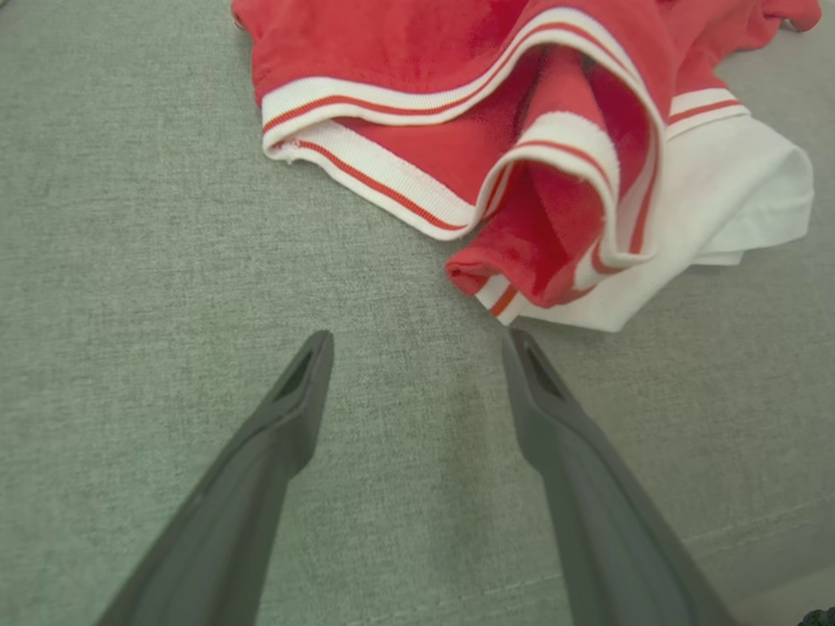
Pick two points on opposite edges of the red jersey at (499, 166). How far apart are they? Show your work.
Physical size ≈ 17.4 cm
Edges: (317, 166), (811, 166)
Size in pixels = 811 - 317 = 494 px
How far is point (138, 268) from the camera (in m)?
0.13
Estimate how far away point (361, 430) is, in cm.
12.2
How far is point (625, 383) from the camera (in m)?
0.14
